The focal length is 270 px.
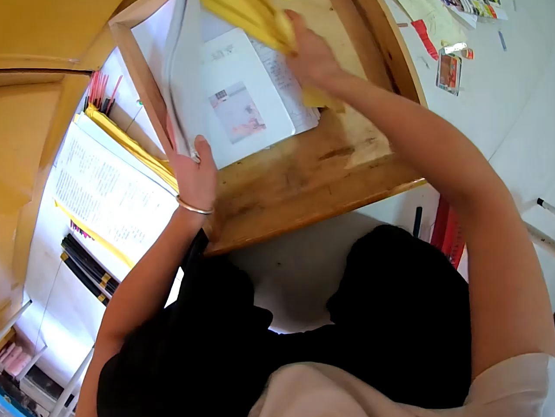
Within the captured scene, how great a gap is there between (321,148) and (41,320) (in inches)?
47.45

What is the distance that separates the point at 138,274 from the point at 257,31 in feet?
1.307

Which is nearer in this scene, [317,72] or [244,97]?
[317,72]

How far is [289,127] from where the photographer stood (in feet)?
1.350

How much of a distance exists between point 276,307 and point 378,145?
440 mm

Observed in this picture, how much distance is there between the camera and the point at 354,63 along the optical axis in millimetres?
402

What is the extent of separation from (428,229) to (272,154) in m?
0.371

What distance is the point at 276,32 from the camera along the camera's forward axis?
0.345m

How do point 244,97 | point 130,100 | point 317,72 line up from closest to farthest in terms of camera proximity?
point 317,72 → point 244,97 → point 130,100

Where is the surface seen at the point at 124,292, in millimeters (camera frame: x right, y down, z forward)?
(-194, 109, 290)

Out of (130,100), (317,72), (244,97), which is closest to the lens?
(317,72)

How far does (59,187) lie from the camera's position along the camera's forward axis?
458 mm

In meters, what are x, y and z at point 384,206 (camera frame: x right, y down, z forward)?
(0.223, -0.005, 0.521)

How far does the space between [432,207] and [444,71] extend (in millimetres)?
283

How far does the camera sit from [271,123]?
0.408 metres

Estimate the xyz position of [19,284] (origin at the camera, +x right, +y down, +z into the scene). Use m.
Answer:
(-0.909, 0.279, 0.585)

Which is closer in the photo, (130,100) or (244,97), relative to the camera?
(244,97)

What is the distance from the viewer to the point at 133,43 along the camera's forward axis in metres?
0.335

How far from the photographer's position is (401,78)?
0.359 metres

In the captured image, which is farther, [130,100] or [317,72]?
[130,100]

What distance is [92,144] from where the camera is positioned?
0.422m

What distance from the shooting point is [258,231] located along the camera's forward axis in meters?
0.416

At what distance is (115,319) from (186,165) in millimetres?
223
